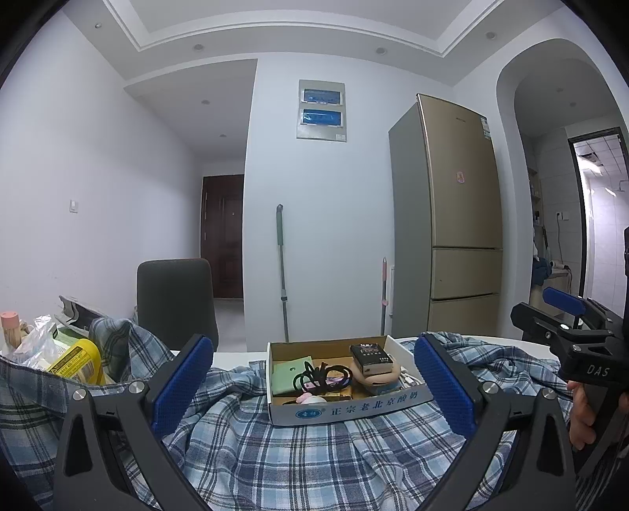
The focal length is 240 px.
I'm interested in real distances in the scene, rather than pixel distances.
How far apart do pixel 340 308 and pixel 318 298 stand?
0.517ft

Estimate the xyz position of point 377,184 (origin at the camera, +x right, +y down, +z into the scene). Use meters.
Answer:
(0.418, -0.530, 1.485)

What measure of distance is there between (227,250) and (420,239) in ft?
11.307

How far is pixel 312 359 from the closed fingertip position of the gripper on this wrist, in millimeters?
344

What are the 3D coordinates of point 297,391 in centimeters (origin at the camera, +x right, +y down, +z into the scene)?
(-2.6, 19.1, 33.1)

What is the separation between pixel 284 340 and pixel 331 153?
1.233 metres

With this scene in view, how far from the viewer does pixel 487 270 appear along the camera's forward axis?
1.069 metres

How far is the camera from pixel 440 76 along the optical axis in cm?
142.0

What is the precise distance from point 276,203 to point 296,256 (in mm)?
346

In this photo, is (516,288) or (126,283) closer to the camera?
(516,288)

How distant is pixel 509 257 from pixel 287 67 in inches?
81.73

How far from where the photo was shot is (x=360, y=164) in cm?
146.3

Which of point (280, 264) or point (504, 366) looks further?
point (280, 264)

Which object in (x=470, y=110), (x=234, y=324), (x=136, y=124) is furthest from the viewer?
(x=234, y=324)

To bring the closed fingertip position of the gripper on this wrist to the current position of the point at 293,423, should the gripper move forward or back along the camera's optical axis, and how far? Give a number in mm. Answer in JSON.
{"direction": "forward", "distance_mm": 126}

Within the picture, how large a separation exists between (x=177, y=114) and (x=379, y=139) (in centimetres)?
226.3

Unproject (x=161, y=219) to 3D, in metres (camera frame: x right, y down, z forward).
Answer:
(-1.868, -0.563, 2.500)

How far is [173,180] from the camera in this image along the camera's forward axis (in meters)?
2.730

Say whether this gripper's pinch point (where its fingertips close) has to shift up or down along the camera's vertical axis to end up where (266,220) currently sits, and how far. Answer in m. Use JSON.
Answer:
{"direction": "up", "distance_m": 0.305}

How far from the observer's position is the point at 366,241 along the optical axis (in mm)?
1504

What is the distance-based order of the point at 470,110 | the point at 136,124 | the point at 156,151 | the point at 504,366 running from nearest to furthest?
the point at 504,366 < the point at 470,110 < the point at 136,124 < the point at 156,151

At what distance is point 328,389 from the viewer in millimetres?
315

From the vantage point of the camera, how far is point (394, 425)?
0.831 ft

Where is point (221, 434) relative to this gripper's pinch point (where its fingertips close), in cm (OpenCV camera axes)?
(-10.4, 15.4, 7.7)

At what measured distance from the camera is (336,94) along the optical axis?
1395 millimetres

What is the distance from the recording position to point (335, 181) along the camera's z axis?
1.456 metres

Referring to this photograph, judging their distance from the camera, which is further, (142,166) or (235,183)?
(235,183)
